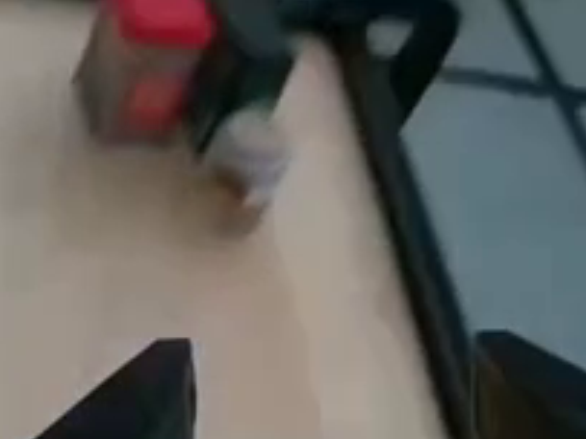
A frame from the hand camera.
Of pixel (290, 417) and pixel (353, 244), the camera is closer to pixel (290, 417).
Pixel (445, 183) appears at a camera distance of 1.972 metres.
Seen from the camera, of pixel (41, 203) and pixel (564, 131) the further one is pixel (564, 131).
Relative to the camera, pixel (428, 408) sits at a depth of 0.457 metres.
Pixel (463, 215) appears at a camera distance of 1.920 metres.
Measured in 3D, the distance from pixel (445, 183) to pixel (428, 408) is 1.545 metres.
